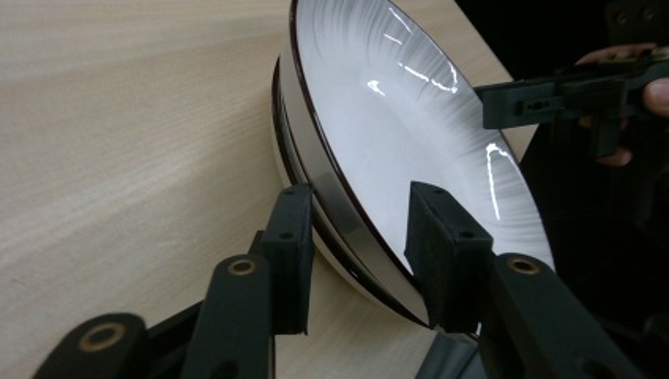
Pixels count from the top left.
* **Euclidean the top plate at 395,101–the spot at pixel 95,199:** 16.9 cm
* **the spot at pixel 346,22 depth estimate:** 18.9 cm
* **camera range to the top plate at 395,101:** 21.9 cm
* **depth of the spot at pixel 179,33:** 16.5 cm
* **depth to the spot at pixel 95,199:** 11.6 cm
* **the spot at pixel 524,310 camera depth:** 5.5 cm
